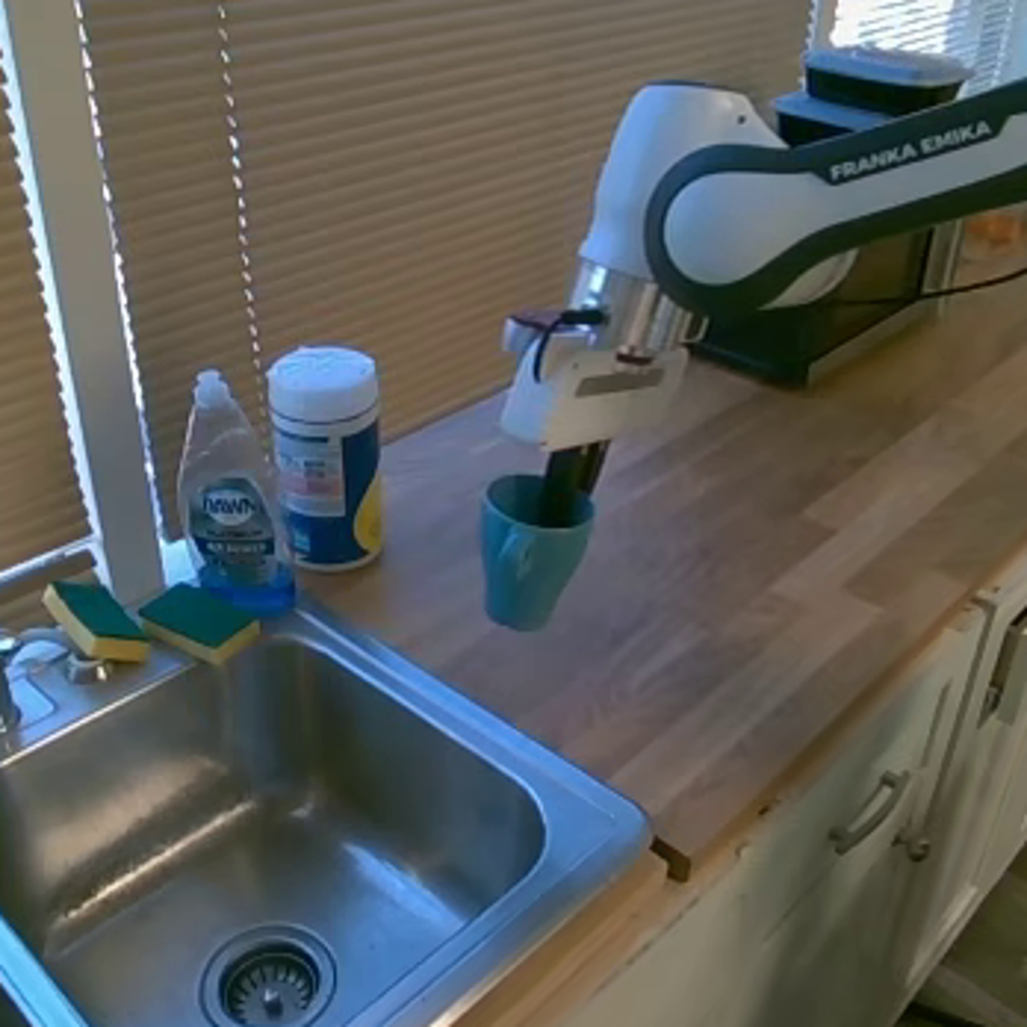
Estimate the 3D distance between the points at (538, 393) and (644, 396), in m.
0.141
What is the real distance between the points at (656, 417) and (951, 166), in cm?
33.8
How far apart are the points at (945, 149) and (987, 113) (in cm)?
2.6
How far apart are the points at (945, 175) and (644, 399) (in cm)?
30.9
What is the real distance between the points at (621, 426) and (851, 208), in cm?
27.4
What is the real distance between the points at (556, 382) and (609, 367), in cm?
6.5
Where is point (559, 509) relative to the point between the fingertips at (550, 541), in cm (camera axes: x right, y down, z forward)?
0.4, -2.6, -2.5
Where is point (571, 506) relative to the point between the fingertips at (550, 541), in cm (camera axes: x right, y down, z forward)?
1.3, -2.8, -2.5
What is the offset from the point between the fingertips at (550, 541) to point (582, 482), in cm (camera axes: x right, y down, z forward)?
2.2, -4.6, -2.6
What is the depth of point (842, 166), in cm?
65.6
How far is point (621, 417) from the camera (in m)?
0.887
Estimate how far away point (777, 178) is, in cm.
67.1
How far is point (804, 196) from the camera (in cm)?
66.6
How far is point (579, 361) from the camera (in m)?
0.800
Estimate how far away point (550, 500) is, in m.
0.903
